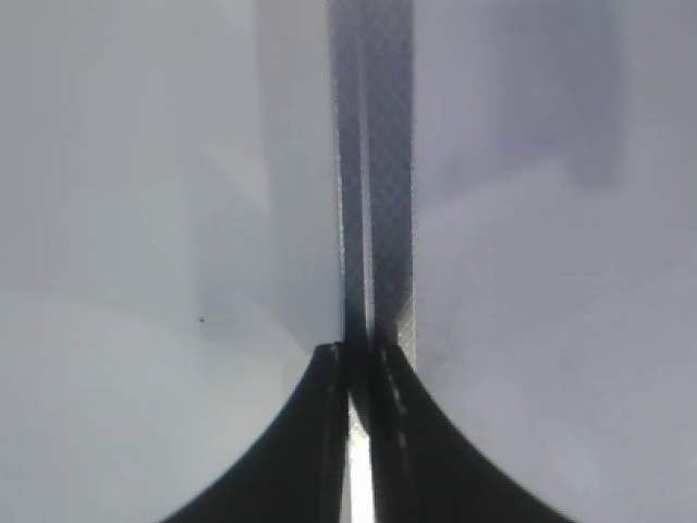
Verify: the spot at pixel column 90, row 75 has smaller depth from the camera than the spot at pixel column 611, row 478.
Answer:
yes
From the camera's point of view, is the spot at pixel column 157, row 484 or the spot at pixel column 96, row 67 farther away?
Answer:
The spot at pixel column 157, row 484 is deeper.
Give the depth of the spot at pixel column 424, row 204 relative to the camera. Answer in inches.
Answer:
Approximately 4.5 inches.
